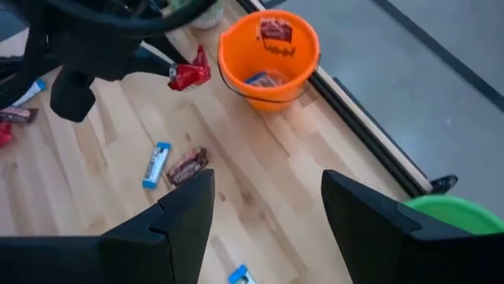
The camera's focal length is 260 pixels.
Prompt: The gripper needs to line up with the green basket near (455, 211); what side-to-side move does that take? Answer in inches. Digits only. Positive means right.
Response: 9.7

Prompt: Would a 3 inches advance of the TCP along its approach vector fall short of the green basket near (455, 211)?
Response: yes

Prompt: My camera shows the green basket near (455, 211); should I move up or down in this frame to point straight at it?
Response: down

